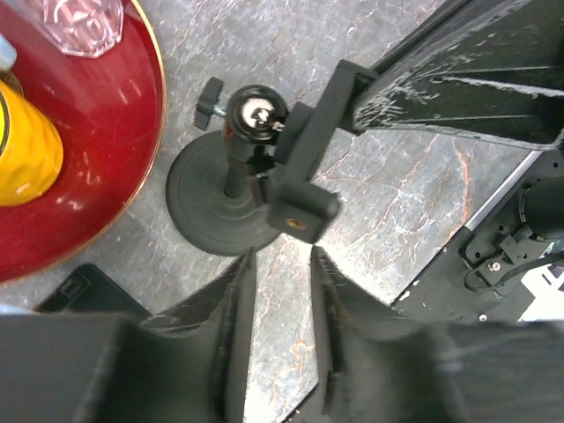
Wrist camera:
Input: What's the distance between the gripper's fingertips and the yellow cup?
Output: 0.197 m
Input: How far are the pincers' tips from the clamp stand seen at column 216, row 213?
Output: 0.163 m
